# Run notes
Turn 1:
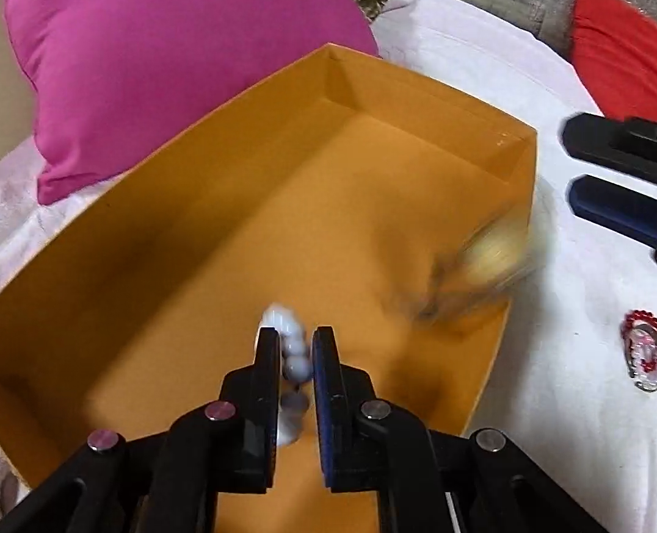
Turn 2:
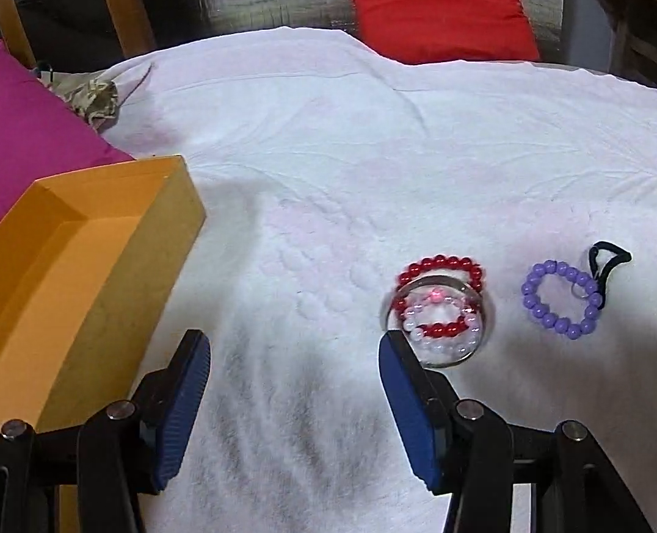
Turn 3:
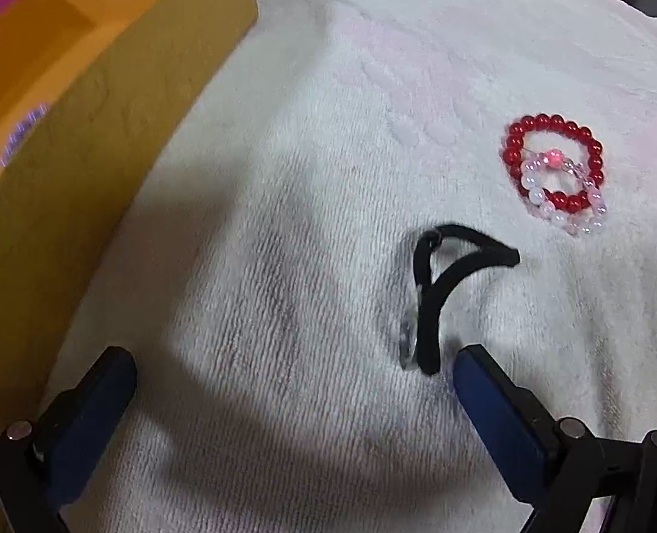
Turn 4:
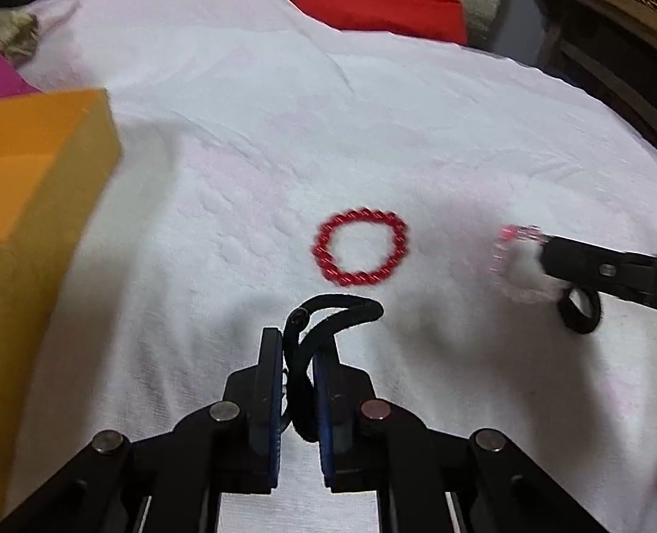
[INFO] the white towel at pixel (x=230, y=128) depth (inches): 12
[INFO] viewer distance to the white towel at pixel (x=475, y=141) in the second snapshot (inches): 14
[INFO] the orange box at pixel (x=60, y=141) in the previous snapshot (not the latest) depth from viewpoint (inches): 4
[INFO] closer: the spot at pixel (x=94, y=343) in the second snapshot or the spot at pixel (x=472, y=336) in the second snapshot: spot at pixel (x=94, y=343) in the second snapshot
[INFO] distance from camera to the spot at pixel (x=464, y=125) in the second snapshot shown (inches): 15
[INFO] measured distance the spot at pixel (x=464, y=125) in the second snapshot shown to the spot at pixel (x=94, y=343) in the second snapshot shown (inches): 15
